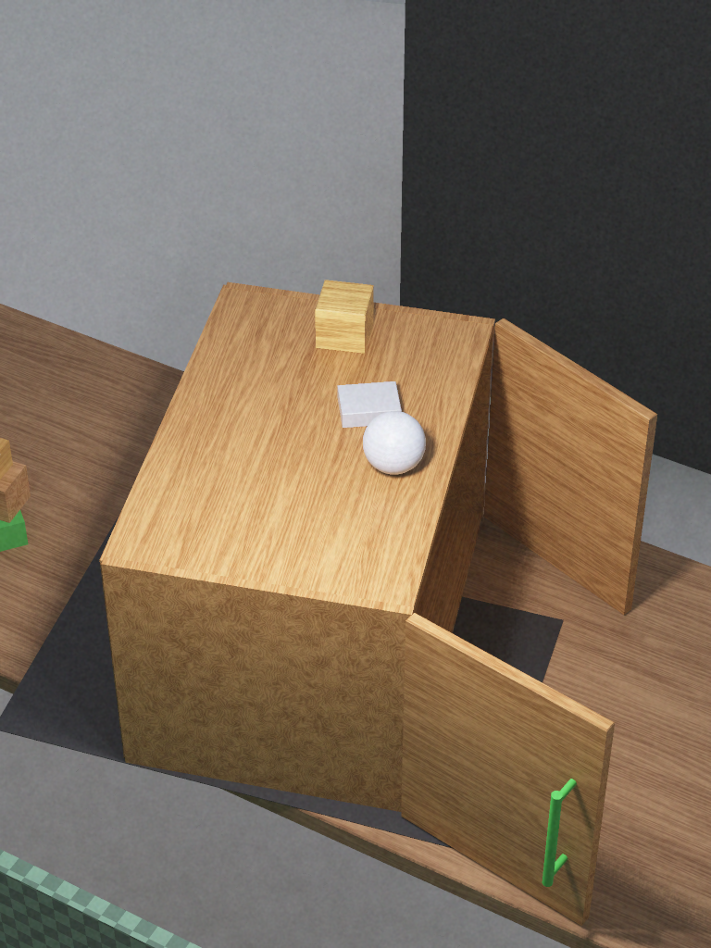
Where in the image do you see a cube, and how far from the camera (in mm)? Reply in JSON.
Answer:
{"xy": [344, 316], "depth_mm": 2253}

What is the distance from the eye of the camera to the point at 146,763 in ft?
7.364

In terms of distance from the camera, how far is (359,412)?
218.0 centimetres

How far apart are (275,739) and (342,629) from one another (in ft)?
0.667

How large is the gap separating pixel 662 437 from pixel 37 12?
2181mm

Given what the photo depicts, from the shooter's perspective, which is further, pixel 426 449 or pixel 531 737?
pixel 426 449

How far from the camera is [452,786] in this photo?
2.097 meters

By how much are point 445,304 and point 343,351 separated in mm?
1647

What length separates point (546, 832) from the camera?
2.035m

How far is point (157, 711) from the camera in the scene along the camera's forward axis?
2.178 meters

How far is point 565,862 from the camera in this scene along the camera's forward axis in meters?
2.034

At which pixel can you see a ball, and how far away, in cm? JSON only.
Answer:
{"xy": [393, 442], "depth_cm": 209.1}

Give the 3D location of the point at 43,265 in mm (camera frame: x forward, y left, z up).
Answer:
(4332, 669, 448)

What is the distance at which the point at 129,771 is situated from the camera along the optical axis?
3.317 meters

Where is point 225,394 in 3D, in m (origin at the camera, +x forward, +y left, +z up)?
(2.233, 0.144, 0.088)

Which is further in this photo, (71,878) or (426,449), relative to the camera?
(71,878)

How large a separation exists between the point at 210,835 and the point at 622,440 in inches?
49.68

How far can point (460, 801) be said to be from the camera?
82.77 inches

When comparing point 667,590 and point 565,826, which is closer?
point 565,826
